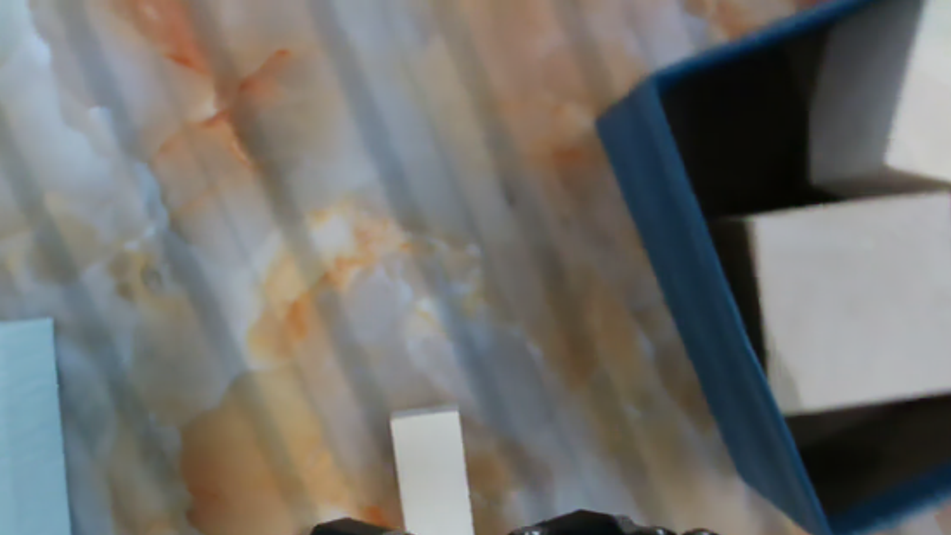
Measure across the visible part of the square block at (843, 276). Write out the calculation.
Physical size ≈ 5.8 cm
Edge pixels: (833, 204), (862, 403)
Size in pixels = √((862 − 833)² + (403 − 204)²) = 201 px
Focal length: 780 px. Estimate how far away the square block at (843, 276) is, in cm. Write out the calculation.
Depth = focal length × physical size ÷ size in pixels = 780 × 5.8 ÷ 201 = 22.5 cm
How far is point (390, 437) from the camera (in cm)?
29.0
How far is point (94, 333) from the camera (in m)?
0.282
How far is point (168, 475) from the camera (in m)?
0.288
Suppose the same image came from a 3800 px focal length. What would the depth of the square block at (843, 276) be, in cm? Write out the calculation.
Depth = focal length × physical size ÷ size in pixels = 3800 × 5.8 ÷ 201 = 109.7 cm
